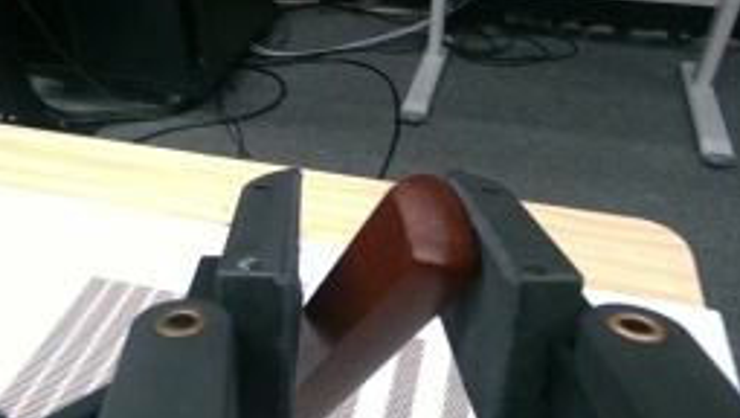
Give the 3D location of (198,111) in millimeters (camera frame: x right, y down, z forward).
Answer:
(-491, -278, 1753)

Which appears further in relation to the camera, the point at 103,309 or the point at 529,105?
the point at 529,105

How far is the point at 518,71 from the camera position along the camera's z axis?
6.632 ft

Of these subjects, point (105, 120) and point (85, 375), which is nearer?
point (85, 375)

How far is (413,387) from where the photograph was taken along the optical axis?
0.273m

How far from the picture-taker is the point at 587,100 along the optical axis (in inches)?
74.72

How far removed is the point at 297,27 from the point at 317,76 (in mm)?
341

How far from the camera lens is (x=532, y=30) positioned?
225.6 centimetres

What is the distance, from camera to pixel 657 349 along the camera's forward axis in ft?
0.224

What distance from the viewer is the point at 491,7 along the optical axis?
87.80 inches

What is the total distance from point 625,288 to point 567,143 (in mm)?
1441

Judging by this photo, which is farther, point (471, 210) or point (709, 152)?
point (709, 152)

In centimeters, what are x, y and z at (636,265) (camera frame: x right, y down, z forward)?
(14.5, 3.0, 36.3)

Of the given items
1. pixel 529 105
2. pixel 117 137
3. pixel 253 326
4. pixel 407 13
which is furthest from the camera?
pixel 407 13

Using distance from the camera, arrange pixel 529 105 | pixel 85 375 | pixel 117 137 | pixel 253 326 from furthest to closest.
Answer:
pixel 529 105, pixel 117 137, pixel 85 375, pixel 253 326

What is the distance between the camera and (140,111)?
5.416 feet

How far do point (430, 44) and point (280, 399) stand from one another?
1.945 m

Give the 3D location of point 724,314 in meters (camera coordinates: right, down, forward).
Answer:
(0.674, 0.201, 1.293)

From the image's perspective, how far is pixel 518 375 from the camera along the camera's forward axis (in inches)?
3.08

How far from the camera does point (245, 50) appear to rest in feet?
6.561

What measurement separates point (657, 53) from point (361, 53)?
0.965m

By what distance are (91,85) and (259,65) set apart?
1.869 feet

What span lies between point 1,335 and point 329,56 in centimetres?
186.0
